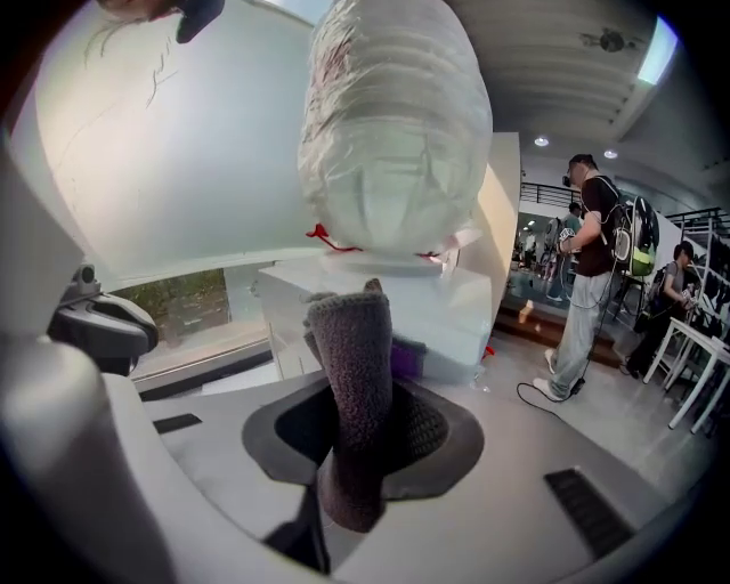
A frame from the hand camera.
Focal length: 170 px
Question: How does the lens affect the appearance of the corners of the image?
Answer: The wide, fisheye-like view leaves the corners of the image dark.

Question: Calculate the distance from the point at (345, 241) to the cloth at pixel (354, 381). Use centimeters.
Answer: 17.1

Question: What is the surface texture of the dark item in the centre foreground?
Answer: The dark item has a fuzzy, looped texture resembling terry fabric.

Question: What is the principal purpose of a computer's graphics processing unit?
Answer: A graphics processing unit is designed chiefly to render images and perform many calculations in parallel.

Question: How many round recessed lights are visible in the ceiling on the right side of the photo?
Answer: Two round recessed lights are visible in the ceiling there.

